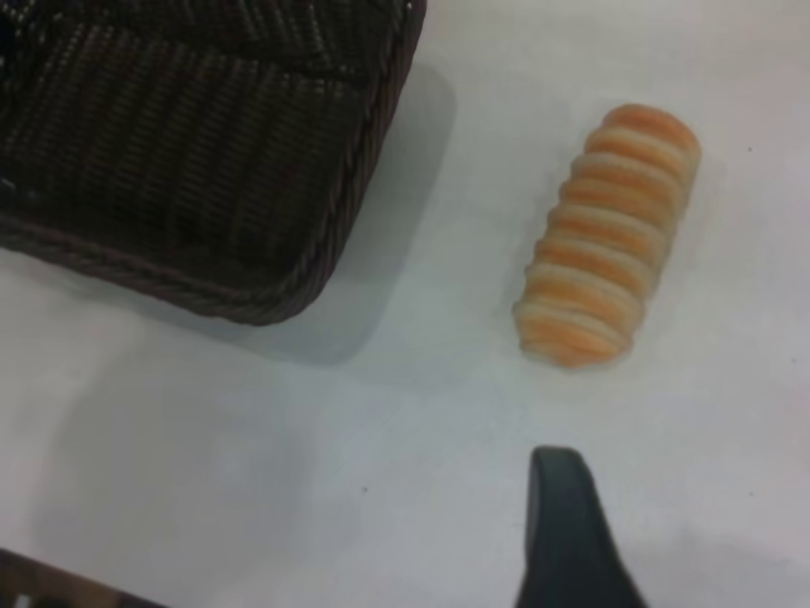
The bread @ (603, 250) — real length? Around 140 mm.
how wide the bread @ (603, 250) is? Around 60 mm.
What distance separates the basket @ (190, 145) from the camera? Around 470 mm.
